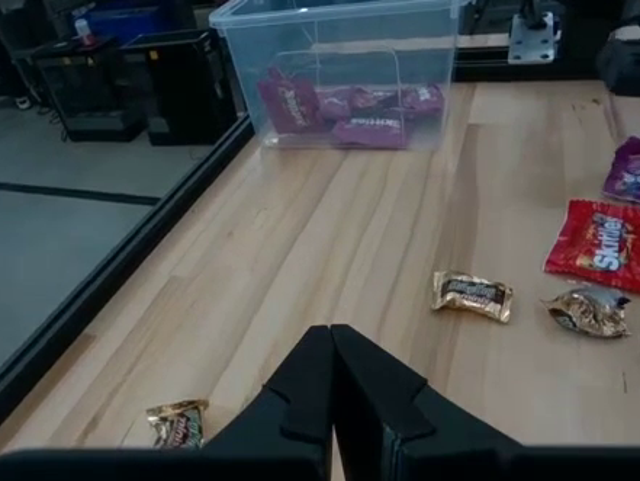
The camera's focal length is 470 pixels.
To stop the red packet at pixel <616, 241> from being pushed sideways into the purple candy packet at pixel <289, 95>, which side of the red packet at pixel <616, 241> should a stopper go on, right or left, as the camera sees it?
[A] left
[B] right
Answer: [A]
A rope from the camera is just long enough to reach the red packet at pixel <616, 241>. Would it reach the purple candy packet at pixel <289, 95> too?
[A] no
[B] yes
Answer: [A]
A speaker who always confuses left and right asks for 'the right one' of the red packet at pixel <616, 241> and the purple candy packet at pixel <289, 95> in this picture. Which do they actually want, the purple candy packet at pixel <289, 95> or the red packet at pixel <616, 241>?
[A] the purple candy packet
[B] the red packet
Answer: [A]
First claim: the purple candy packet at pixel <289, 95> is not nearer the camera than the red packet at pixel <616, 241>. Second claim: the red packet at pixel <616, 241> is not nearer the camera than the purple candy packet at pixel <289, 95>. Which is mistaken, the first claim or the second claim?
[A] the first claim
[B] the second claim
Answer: [B]
